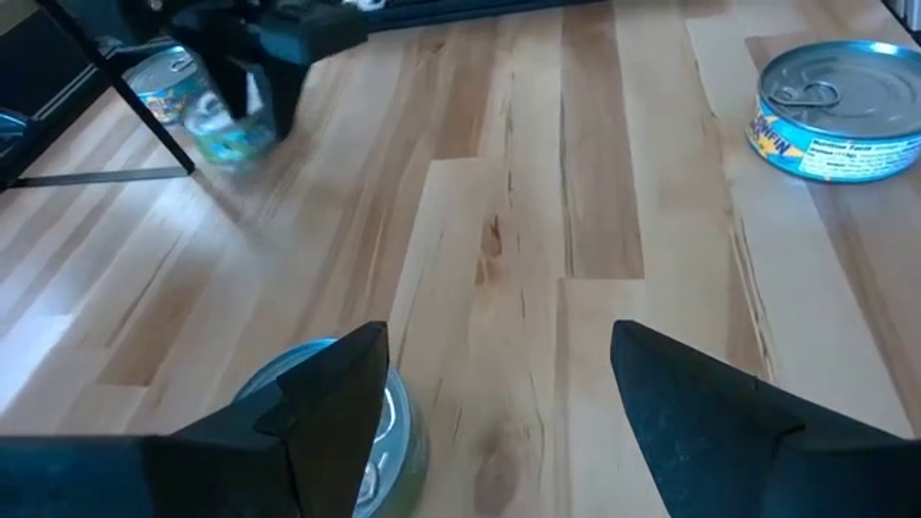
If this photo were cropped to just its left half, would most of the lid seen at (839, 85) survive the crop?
no
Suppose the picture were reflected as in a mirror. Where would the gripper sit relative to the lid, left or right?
right
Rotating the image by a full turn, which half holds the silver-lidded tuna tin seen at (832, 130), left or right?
right
